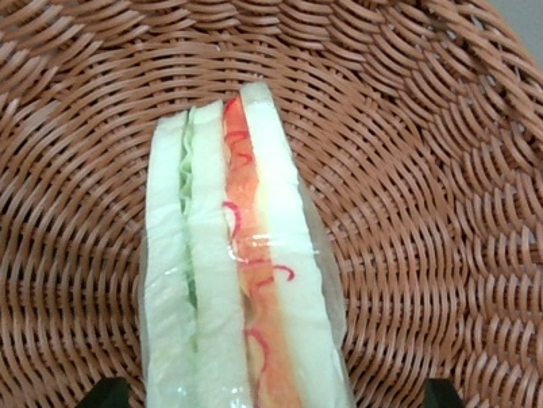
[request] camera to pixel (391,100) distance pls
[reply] 8.9 in
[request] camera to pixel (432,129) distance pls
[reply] 8.7 in
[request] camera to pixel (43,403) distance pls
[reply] 8.7 in
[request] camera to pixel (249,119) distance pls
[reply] 6.9 in
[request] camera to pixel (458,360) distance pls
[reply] 9.0 in
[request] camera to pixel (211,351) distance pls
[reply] 5.0 in
